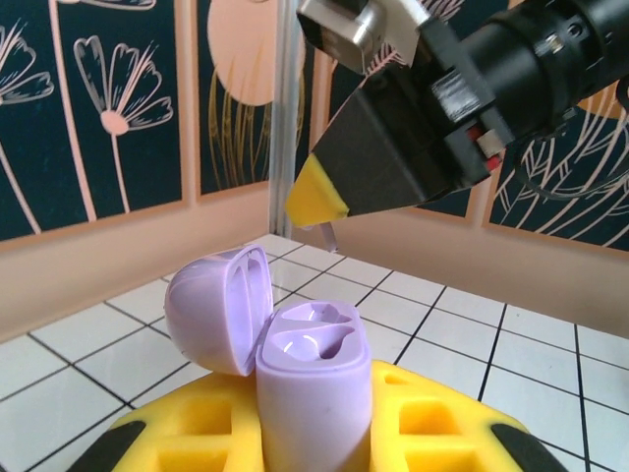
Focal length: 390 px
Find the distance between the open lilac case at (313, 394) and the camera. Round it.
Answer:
It's about 6 cm away.
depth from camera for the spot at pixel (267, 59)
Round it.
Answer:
Estimated at 79 cm.
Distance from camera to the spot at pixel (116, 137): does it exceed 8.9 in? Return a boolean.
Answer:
True
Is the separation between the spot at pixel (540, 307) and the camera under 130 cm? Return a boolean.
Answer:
True
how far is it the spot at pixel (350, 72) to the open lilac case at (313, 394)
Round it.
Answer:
They're about 79 cm apart.
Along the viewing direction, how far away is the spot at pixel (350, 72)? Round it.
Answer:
Roughly 77 cm from the viewpoint.
